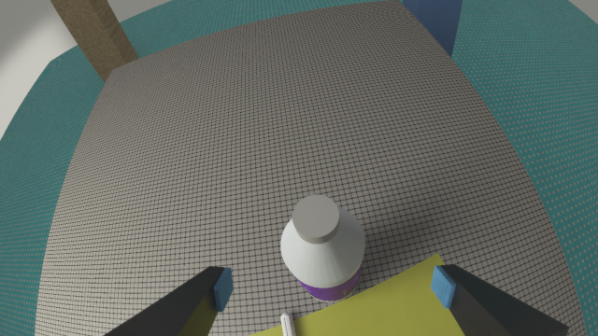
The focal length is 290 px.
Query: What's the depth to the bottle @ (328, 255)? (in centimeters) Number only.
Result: 19.3
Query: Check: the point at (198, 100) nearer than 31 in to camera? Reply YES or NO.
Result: YES
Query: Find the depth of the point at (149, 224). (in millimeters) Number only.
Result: 405
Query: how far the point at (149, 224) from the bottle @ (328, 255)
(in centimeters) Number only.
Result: 33.3
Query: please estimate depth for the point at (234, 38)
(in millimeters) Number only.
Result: 668
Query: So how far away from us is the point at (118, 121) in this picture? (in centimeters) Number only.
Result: 56.9
